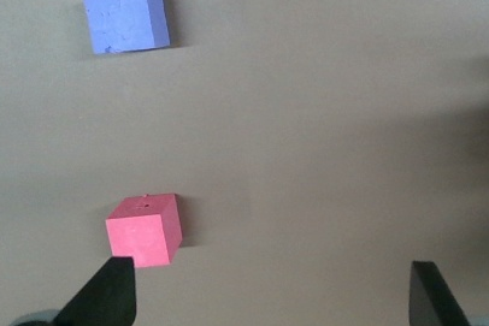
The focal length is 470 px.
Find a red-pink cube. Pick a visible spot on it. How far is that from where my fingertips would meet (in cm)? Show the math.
Where the fingertips would meet: at (273, 287), depth ~ 16.4 cm
Red-pink cube: at (145, 225), depth ~ 49.3 cm
Ahead = object depth - fingertip depth = 49.3 - 16.4 = 32.9 cm
Right of the fingertips ~ -15.6 cm
Down from the fingertips ~ 5.9 cm
Total distance = sqrt(ahead**2 + right**2 + down**2) = sqrt(32.9**2 + (-15.6)**2 + 5.9**2) = 36.9 cm
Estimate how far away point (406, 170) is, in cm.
54.8
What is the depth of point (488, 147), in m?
0.545
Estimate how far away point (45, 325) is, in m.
0.109
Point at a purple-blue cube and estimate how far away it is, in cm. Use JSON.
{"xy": [125, 18], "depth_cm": 45.1}
